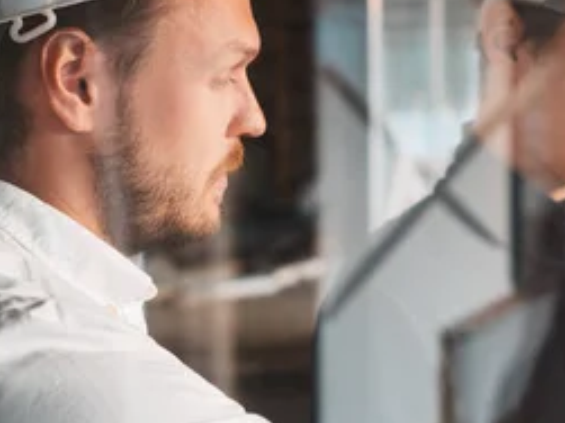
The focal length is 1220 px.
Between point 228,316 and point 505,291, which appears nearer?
point 505,291

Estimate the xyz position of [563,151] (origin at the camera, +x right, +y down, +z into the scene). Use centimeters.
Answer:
(22, -5, 96)

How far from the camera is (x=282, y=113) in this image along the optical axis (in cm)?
696

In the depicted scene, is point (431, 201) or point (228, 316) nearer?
point (431, 201)

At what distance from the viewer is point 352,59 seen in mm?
5649

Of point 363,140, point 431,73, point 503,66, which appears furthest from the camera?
point 363,140

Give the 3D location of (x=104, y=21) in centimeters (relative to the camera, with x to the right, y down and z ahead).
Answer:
(-12, -13, 86)

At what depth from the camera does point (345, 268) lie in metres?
1.53

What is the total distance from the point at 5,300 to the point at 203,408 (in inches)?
5.2

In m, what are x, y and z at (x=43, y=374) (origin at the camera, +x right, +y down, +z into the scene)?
(-0.13, 0.09, 0.67)

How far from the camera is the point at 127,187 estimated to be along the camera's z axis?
33.3 inches

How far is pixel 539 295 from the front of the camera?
1097 mm

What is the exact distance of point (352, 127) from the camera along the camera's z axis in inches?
252

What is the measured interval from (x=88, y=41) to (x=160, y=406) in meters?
0.29

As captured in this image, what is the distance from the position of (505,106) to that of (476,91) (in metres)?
0.08

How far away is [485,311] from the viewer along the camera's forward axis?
124 centimetres

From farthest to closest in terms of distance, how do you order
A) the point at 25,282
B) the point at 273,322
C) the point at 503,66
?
the point at 273,322
the point at 503,66
the point at 25,282

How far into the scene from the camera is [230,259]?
794 centimetres

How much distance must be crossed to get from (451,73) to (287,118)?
19.2 ft

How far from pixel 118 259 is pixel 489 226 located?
44cm

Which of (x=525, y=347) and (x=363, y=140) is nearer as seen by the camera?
(x=525, y=347)

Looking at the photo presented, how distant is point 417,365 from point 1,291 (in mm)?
686

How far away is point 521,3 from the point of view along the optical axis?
969 mm
